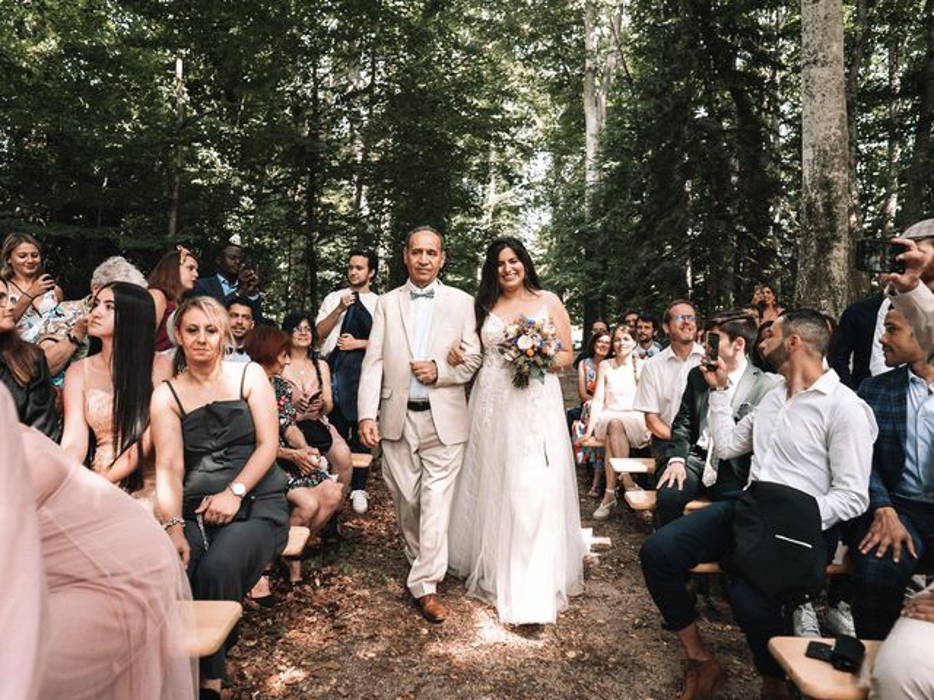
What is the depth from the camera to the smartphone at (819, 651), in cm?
239.5
